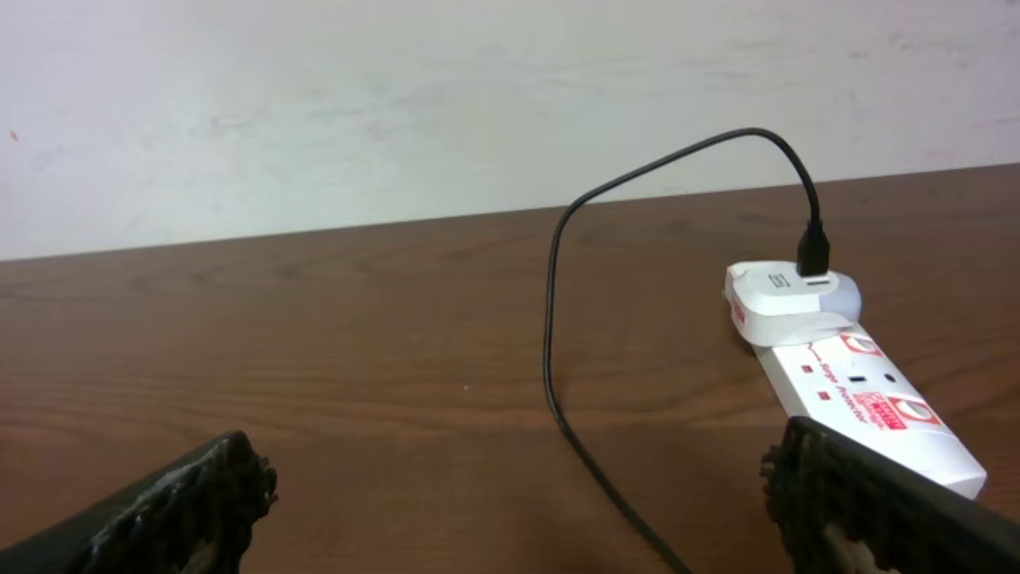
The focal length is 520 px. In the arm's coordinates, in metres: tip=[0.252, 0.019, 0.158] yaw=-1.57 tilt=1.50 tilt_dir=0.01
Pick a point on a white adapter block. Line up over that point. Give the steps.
White adapter block: at (840, 385)
Where the gripper would land: below the picture
Error right in the picture ≈ 0.165 m
Error up in the picture ≈ 0.159 m
Picture right, in the arm's axes = (cos(yaw), sin(yaw)) = (cos(-1.57), sin(-1.57)) = (0.001, -1.000)
Picture up, in the arm's axes = (-sin(yaw), cos(yaw)) = (1.000, 0.001)
Move = error right × picture right + error up × picture up = 0.165 × (0.001, -1.000) + 0.159 × (1.000, 0.001) = (0.159, -0.165) m
Goal = tip + move = (0.252, 0.019) + (0.159, -0.165) = (0.411, -0.146) m
Length of the move = √(0.159² + (-0.165)²) = 0.229 m
Lined up already (within 0.02 m)? 0.229 ≥ 0.02, so no
